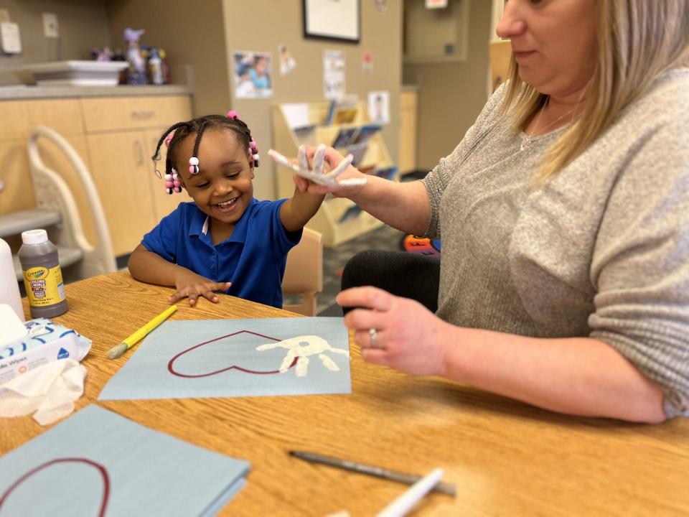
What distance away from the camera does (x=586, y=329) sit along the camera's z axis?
0.64 metres

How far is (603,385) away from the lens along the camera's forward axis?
51cm

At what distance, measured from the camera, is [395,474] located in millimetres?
471

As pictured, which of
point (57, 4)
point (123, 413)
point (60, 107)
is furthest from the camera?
point (57, 4)

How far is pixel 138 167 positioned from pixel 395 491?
2827 mm

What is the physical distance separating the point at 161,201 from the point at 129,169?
28 cm

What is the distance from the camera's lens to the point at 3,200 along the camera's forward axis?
2.39 meters

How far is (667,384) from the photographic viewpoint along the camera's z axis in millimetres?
493

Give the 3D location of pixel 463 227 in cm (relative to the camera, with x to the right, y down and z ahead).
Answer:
(18, -5, 78)

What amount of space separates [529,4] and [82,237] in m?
2.23

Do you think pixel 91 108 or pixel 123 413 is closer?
pixel 123 413

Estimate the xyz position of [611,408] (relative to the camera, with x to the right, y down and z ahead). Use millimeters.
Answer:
(270, 151, 521)

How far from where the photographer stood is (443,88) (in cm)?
566

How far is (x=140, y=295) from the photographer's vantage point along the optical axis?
0.95 m

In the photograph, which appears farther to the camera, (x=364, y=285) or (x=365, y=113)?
(x=365, y=113)

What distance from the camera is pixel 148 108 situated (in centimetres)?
288

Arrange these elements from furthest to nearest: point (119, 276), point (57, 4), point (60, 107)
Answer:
point (57, 4)
point (60, 107)
point (119, 276)

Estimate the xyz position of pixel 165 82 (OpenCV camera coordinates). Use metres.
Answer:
(-1.08, -1.06, 3.10)

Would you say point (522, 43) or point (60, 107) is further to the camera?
point (60, 107)

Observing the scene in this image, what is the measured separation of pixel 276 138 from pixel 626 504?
3065mm

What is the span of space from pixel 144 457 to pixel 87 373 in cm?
22

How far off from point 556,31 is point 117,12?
3332mm

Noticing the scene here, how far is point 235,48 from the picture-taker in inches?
114
